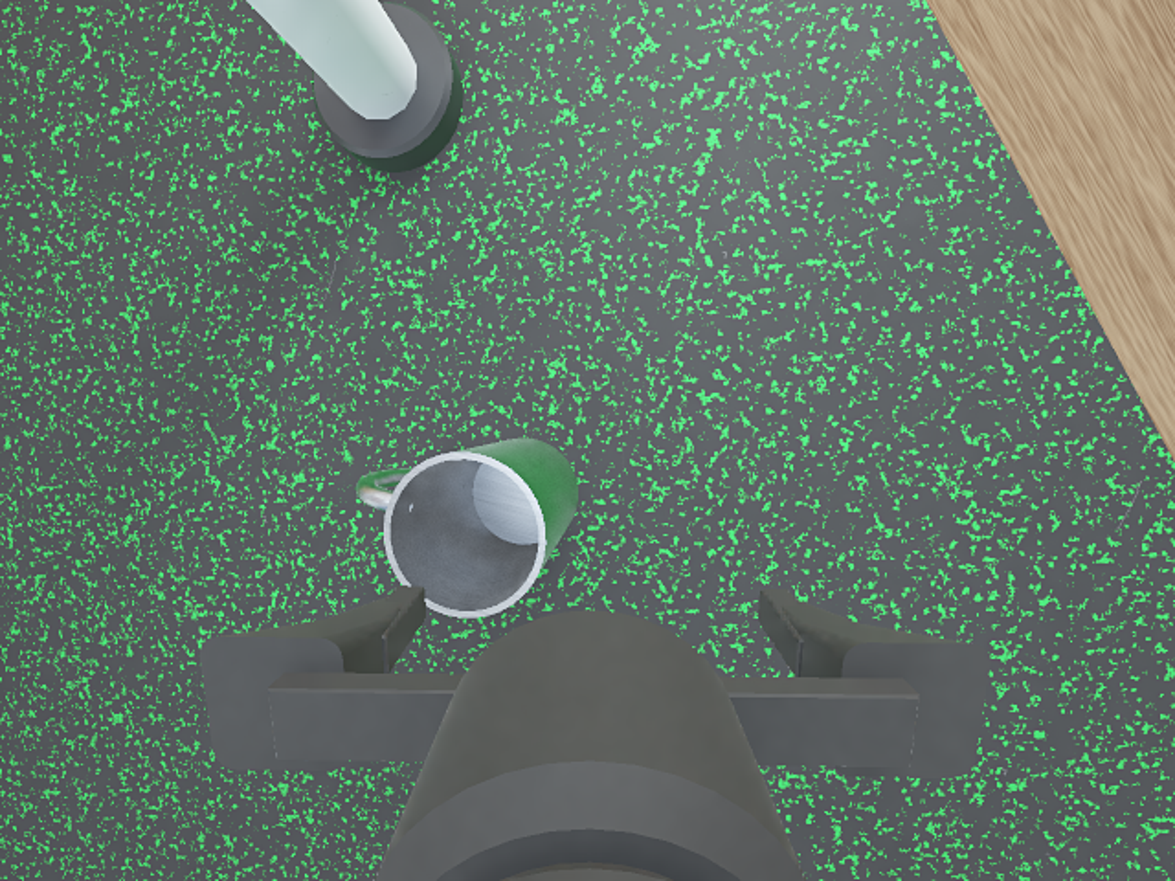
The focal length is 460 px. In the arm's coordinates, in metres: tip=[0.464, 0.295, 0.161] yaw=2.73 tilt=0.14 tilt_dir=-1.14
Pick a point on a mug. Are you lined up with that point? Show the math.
Mug: at (474, 522)
Going straight down, the gripper lands at: (615, 506)
Gap right in the image ≈ -0.089 m
Gap up in the image ≈ -0.008 m
Image right, in the arm's axes = (cos(yaw), sin(yaw)) = (cos(2.73), sin(2.73)) = (-0.916, 0.400)
Image up, in the arm's axes = (-sin(yaw), cos(yaw)) = (-0.400, -0.916)
Move = gap right × image right + gap up × image up = -0.089 × (-0.916, 0.400) + (-0.008) × (-0.400, -0.916) = (0.085, -0.028) m
New position = tip + move = (0.464, 0.295) + (0.085, -0.028) = (0.549, 0.267) m
Distance to move = √(0.085² + (-0.028)²) = 0.089 m
Lined up (within 0.02 m)? 0.089 ≥ 0.02, so no
